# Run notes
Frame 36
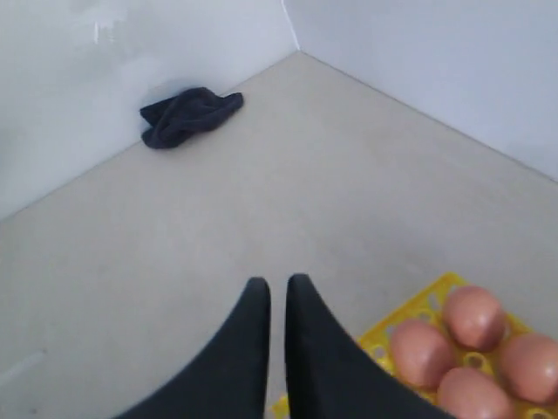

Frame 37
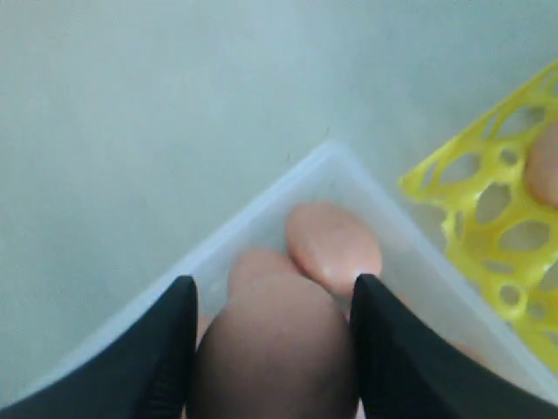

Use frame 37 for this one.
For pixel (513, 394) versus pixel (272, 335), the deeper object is pixel (272, 335).
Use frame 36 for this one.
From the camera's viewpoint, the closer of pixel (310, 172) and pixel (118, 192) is pixel (310, 172).
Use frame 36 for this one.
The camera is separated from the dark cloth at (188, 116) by 0.80 meters.
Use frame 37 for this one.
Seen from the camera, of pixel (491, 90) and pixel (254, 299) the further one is pixel (491, 90).
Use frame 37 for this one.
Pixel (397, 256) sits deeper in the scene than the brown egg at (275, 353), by 0.17 meters.
